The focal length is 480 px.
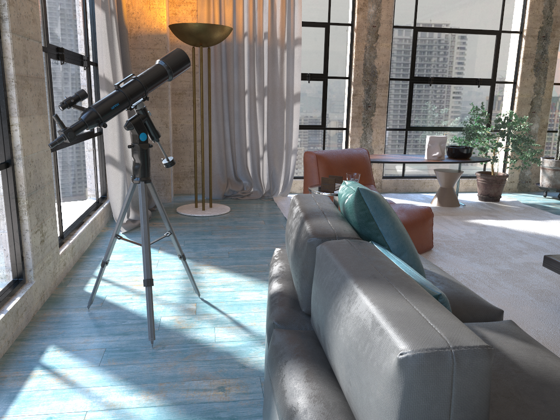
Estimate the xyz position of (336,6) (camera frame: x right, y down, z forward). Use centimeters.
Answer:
(67, -244, 582)

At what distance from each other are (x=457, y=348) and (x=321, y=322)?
21.6 inches

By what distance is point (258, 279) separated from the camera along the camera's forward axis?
320cm

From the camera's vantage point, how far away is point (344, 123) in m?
6.15

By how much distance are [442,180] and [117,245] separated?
142 inches

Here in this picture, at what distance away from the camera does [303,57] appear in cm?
589

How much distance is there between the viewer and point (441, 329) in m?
1.03

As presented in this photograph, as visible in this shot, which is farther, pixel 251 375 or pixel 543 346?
pixel 251 375

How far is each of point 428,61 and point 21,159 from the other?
16.8 feet

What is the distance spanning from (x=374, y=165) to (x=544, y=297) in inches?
137

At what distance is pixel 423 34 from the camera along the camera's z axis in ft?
19.8

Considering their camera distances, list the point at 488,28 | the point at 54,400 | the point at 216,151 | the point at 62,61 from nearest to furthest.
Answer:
the point at 54,400
the point at 62,61
the point at 216,151
the point at 488,28

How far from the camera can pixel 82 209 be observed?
3926mm

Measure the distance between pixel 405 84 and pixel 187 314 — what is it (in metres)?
4.61

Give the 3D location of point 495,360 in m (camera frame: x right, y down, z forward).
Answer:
(0.66, 0.46, 1.49)

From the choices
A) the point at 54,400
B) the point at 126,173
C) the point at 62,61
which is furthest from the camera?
the point at 126,173

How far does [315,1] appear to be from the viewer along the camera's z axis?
5.77 m

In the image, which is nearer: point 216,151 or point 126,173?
point 126,173

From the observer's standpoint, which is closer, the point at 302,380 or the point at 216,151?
the point at 302,380

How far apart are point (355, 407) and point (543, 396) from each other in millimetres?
559

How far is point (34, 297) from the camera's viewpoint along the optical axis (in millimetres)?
2602

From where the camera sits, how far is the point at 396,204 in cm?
384

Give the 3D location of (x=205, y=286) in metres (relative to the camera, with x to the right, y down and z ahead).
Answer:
(-0.47, 0.48, 3.05)
